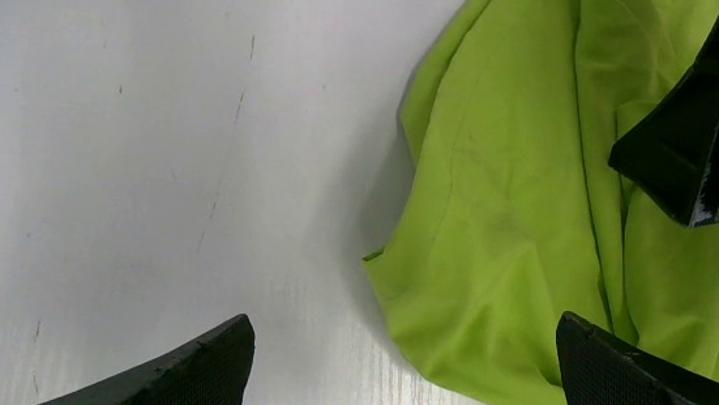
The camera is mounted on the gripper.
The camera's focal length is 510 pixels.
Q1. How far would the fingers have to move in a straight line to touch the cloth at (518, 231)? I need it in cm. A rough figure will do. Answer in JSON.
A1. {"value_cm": 11}

